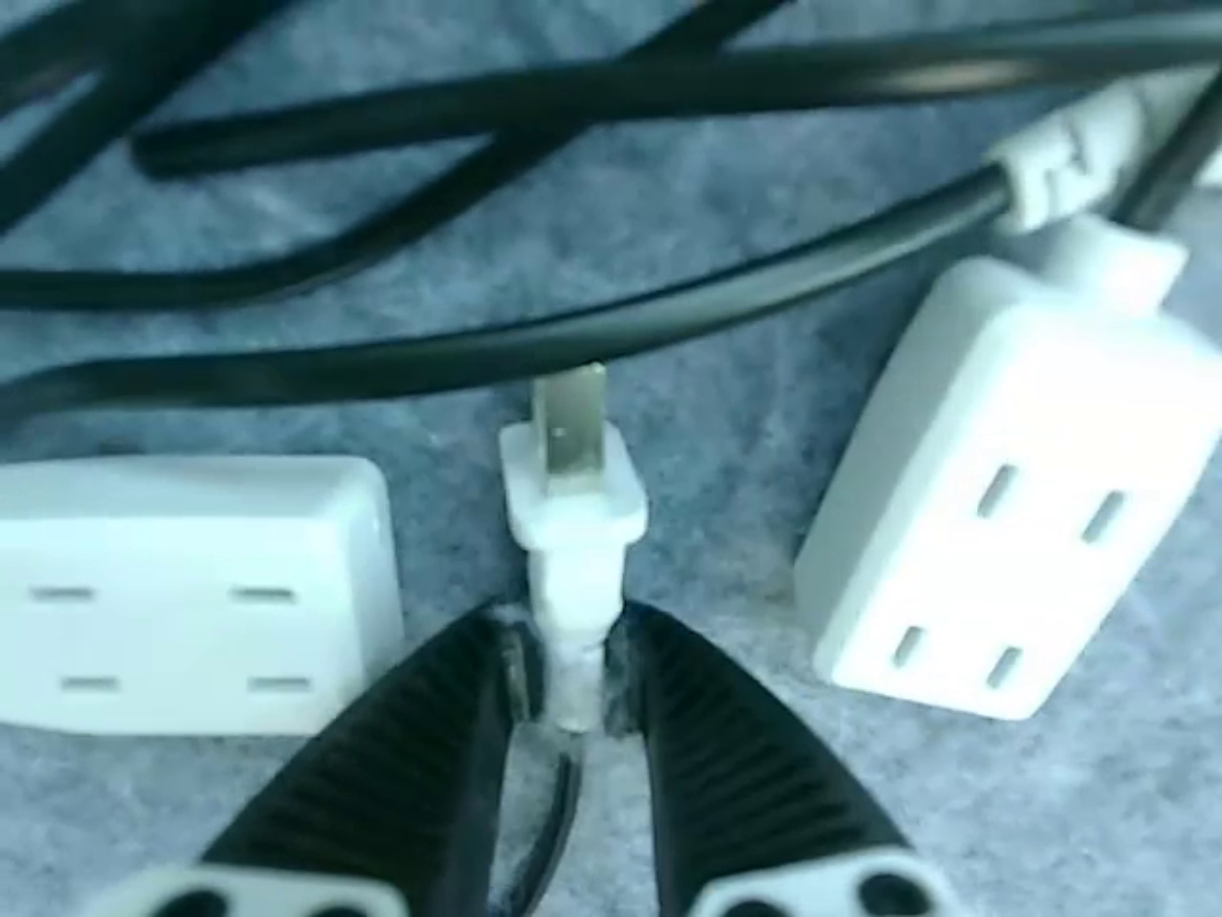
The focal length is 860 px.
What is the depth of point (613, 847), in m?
0.135
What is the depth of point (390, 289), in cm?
10.2
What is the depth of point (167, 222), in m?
0.098
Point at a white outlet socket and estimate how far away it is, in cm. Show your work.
Pixel: (189, 595)
Endpoints: (201, 457), (201, 734)
Size in the image = 734 - 457 = 277 px
Physical size ≈ 3.6 cm
Depth = focal length · physical size / size in the image = 860 · 3.6 / 277 = 11.2 cm
